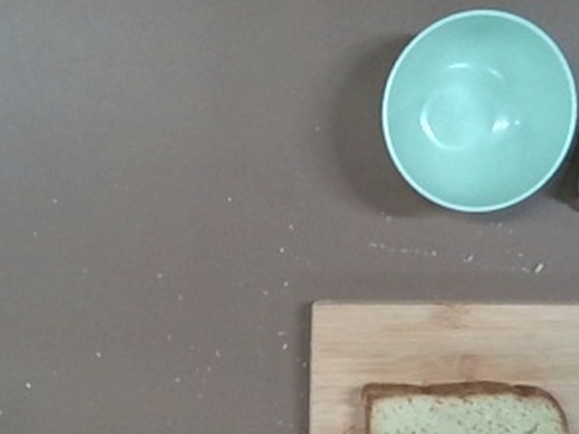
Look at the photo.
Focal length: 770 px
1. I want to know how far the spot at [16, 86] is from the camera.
Around 52.2 cm
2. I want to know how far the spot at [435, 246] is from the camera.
Around 53.8 cm
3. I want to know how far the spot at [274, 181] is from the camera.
Around 53.1 cm
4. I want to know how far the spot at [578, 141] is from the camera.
Around 53.6 cm
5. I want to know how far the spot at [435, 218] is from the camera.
Around 53.6 cm
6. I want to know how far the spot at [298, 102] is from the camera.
Around 52.8 cm
